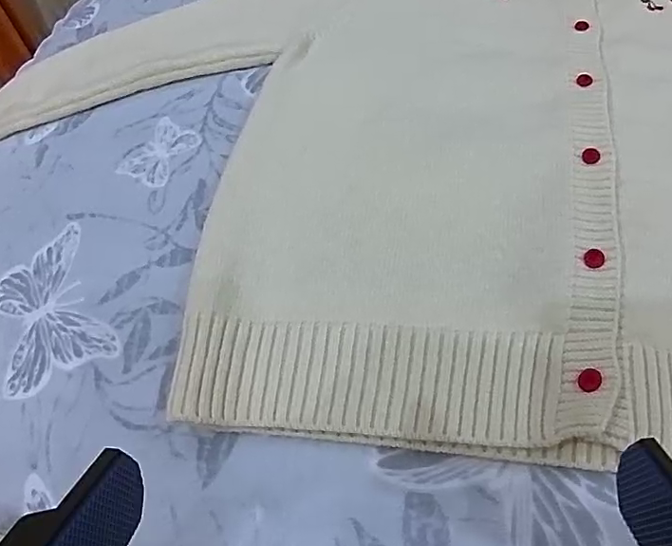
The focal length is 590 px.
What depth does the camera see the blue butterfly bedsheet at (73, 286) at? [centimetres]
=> 37.8 cm
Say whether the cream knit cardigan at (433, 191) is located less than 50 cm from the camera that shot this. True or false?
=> True
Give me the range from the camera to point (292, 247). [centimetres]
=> 35.7 cm
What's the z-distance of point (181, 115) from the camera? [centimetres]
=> 45.9 cm
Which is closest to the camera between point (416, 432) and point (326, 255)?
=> Point (416, 432)
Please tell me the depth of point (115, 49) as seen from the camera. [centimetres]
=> 54.0 cm
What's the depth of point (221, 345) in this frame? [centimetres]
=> 32.8 cm
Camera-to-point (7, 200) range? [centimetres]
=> 44.7 cm
